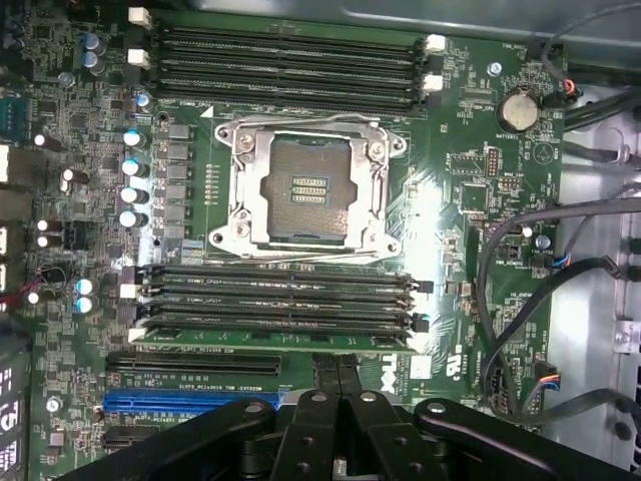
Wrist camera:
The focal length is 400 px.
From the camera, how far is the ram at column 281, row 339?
about 8.1 in
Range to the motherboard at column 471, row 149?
about 8.6 in
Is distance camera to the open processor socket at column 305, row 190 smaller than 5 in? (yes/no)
no
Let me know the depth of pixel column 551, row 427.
about 9.3 in
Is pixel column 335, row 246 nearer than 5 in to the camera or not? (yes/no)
no
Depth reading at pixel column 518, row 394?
about 8.8 in
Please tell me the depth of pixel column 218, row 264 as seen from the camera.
about 8.3 in
